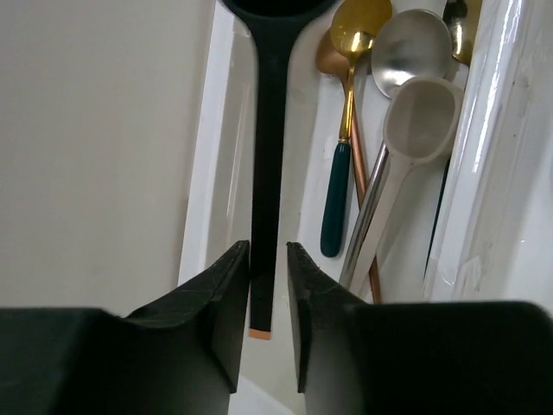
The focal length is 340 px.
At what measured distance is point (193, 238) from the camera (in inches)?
14.70

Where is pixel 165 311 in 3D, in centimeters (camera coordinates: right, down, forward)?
(-2.5, 2.2, 7.4)

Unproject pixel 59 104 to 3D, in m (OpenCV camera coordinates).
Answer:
(-0.175, -0.086, 0.266)

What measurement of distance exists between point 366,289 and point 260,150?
0.16 meters

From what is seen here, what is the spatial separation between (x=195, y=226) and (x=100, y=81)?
0.539 ft

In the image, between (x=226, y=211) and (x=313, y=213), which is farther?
(x=313, y=213)

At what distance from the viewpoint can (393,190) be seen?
218mm

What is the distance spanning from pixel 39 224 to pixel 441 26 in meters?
0.32

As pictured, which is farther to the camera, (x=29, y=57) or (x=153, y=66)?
(x=153, y=66)

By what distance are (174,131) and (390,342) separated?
1.150 feet

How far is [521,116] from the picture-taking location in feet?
0.47

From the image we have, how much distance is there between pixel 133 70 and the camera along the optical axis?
30.3 cm

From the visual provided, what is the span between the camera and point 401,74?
19.9 cm

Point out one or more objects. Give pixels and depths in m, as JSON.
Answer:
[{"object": "white spoon", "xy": [423, 117], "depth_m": 0.194}, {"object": "silver spoon", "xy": [407, 47], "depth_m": 0.195}, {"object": "teal handle", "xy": [336, 201], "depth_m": 0.239}, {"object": "black spoon", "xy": [268, 173], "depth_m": 0.114}]

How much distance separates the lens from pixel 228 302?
10.0cm

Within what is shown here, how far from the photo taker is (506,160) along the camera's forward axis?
139 millimetres

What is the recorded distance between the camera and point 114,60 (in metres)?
0.29

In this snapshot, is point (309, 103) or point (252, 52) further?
point (309, 103)
